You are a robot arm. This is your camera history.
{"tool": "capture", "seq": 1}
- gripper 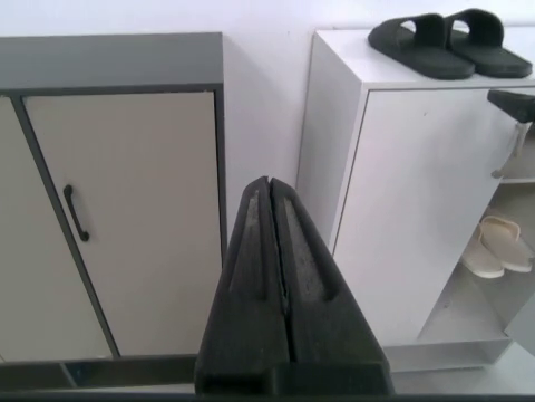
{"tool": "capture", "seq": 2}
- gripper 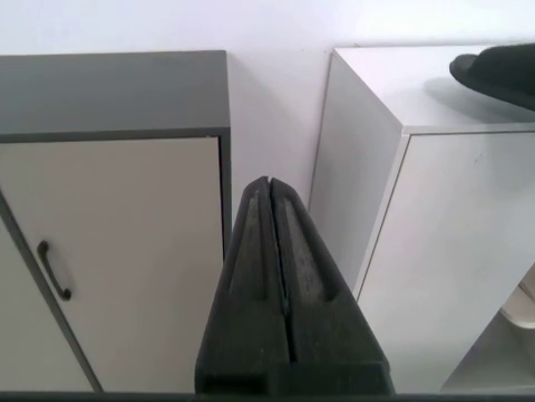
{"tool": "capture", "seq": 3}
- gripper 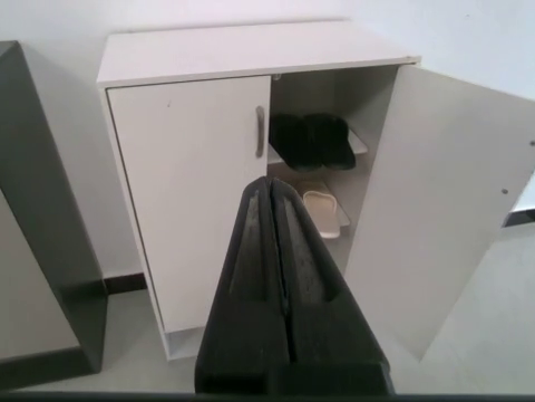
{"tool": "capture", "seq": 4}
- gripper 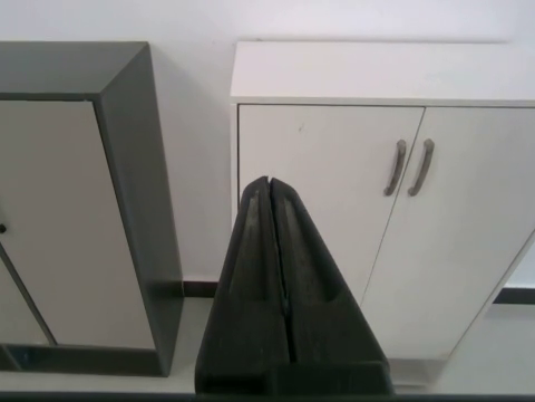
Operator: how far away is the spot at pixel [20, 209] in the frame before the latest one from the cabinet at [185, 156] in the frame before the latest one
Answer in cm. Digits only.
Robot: 29
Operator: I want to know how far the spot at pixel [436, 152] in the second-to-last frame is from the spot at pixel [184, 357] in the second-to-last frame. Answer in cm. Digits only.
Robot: 79
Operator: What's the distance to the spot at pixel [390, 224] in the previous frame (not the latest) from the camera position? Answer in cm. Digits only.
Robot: 75
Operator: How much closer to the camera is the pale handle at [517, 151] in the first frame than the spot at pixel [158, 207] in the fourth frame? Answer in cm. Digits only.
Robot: 24
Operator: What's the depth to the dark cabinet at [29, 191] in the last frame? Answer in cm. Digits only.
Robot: 56
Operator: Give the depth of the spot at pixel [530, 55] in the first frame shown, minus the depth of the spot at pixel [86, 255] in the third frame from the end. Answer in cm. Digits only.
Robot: 14
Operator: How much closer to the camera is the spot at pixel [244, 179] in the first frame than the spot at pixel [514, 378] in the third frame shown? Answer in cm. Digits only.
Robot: 17
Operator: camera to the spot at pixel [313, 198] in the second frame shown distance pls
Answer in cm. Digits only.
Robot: 74
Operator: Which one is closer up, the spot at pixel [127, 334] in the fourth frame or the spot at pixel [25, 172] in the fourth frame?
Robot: spot at pixel [25, 172] in the fourth frame
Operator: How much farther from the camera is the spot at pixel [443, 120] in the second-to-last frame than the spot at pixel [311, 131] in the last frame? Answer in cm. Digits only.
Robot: 8
